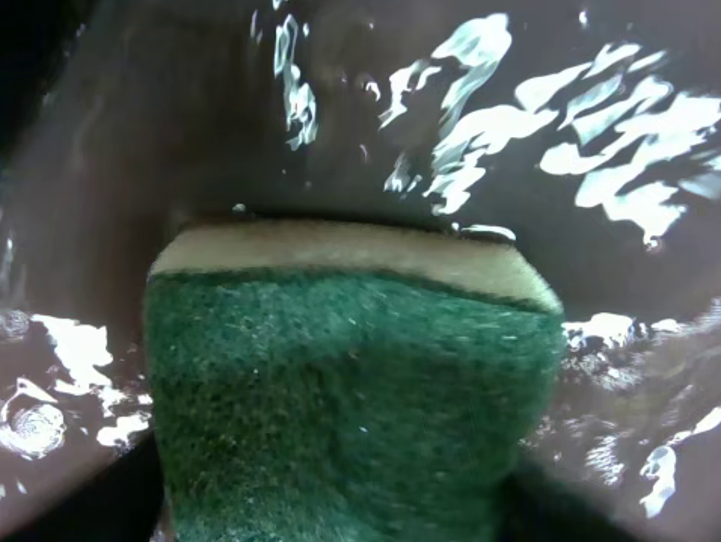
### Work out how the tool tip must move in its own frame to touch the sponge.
Move the gripper 5 millimetres right, 33 millimetres up and 13 millimetres back.

